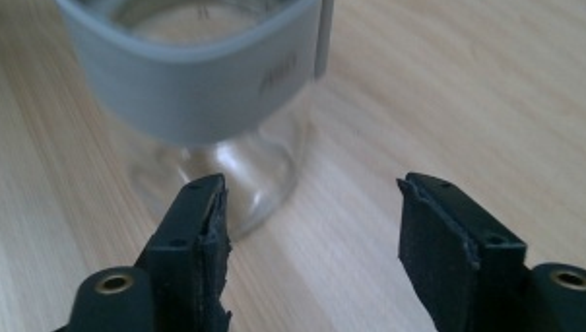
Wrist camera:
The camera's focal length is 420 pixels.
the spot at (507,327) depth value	2.8 inches
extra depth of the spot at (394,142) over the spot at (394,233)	1.4 inches
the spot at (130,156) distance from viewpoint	8.5 inches
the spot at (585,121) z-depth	10.2 inches
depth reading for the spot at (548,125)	10.0 inches
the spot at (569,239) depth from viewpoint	8.1 inches
